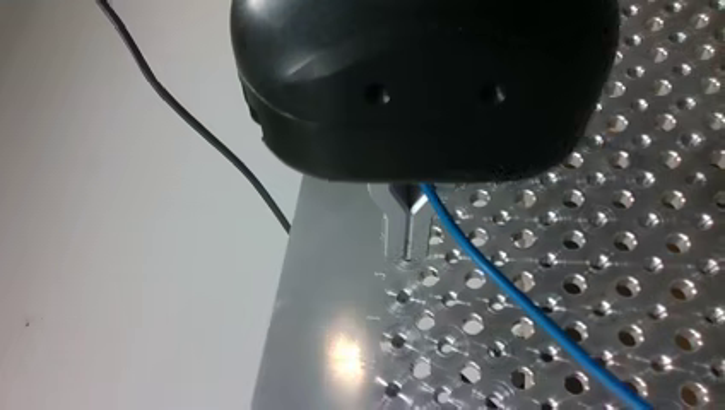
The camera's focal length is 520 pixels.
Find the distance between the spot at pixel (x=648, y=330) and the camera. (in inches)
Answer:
Roughly 8.0 in.
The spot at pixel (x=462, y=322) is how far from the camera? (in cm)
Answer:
Roughly 22.1 cm.
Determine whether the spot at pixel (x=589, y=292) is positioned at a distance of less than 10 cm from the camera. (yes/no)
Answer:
No.
